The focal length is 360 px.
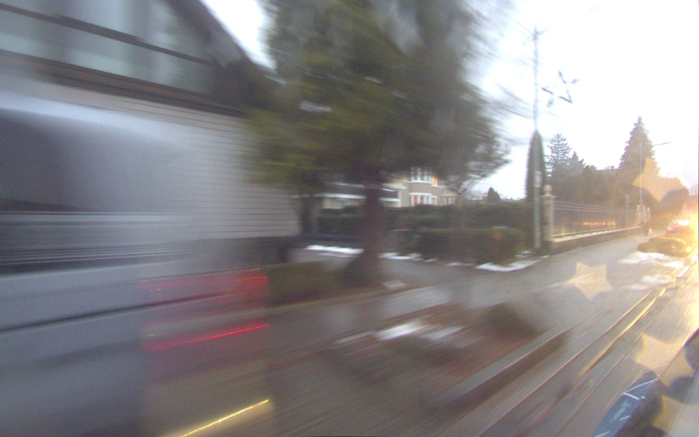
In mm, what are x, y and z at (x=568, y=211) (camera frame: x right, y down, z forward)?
(9696, -118, 15653)

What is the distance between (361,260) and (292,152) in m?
2.47

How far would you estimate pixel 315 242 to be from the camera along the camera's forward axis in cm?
1637

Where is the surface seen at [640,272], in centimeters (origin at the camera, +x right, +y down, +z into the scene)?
(794, 151, 970)

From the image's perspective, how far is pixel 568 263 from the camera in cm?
1092

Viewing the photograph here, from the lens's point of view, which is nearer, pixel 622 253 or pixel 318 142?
pixel 318 142

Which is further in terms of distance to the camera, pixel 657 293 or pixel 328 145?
pixel 657 293

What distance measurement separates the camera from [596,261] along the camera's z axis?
38.4 ft

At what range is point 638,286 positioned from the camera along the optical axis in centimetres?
769

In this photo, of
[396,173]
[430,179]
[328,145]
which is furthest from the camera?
[396,173]

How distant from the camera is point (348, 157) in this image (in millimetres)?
5360

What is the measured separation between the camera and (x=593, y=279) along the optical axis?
8.45m

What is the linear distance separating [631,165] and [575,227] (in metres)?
49.2

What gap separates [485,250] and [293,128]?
23.5 feet

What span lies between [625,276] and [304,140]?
28.8 feet

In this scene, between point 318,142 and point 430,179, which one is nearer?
point 318,142

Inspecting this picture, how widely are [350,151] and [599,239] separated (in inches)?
801

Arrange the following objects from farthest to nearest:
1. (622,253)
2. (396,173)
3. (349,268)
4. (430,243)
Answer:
1. (622,253)
2. (430,243)
3. (396,173)
4. (349,268)

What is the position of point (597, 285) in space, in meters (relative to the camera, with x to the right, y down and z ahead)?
(5.46, 1.47, 7.80)

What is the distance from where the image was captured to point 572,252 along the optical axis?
14.0 m

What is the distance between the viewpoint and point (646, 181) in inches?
1824

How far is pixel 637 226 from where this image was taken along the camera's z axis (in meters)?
31.3

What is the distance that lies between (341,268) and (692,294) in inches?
273
